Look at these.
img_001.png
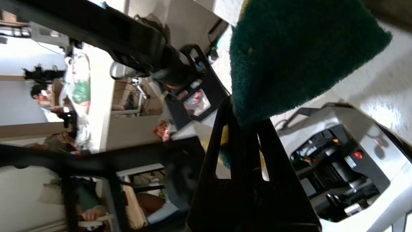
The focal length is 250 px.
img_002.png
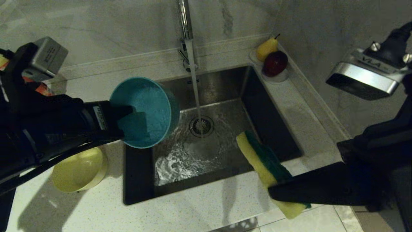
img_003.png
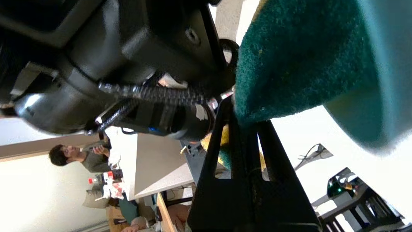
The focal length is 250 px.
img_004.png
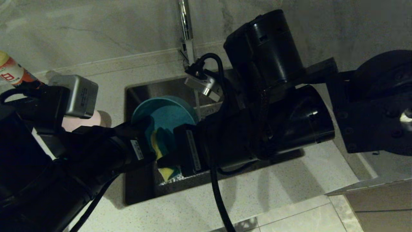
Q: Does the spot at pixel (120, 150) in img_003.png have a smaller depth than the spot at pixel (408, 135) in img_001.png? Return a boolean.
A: False
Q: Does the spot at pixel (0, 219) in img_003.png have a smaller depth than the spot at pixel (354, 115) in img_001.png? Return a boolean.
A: False
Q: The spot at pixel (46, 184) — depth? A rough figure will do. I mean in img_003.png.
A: 3207 mm
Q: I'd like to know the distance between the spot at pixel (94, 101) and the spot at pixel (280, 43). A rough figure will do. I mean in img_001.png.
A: 1528 mm
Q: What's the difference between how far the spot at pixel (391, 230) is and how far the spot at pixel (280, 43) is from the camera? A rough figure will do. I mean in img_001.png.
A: 795 mm
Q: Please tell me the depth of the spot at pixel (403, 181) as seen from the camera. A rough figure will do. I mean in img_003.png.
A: 228 mm
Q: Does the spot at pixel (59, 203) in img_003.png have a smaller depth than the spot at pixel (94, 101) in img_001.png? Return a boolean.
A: False
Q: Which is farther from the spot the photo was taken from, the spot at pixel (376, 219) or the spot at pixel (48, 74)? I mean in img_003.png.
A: The spot at pixel (376, 219)
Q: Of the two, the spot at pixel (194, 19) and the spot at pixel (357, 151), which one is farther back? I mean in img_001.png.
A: The spot at pixel (194, 19)
